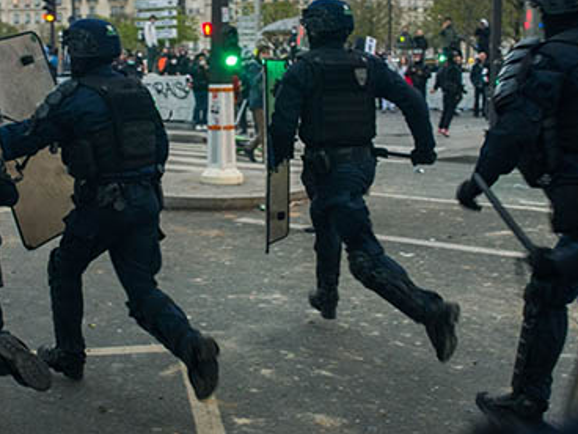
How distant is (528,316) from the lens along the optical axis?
4.11 meters

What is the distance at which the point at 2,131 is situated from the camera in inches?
177

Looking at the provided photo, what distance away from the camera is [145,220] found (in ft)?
15.1

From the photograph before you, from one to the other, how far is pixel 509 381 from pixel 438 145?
1192 cm

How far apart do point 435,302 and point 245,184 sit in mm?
6178

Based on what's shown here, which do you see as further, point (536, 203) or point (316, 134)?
point (536, 203)

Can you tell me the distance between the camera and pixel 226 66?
35.0ft

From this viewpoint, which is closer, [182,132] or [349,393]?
[349,393]

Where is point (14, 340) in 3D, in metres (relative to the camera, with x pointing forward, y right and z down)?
(3.98, -1.14, 0.51)

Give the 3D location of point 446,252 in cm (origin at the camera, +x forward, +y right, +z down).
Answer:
(793, 127, 29)

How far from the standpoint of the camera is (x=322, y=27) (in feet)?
18.3

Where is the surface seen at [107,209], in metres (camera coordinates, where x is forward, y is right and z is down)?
(4.54, -0.86, -0.03)

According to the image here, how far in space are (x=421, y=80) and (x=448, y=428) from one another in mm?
21862

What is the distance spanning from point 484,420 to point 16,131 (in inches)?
138

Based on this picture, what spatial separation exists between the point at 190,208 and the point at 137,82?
5329mm

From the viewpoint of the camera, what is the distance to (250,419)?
431 cm

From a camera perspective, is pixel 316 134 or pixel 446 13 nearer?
pixel 316 134

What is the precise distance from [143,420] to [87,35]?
185 centimetres

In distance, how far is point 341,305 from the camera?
6.23 meters

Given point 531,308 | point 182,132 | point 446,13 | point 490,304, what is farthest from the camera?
point 446,13

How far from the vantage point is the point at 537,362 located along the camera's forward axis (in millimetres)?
4135

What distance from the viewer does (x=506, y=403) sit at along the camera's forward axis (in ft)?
13.7

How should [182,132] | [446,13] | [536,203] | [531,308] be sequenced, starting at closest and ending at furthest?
[531,308], [536,203], [182,132], [446,13]
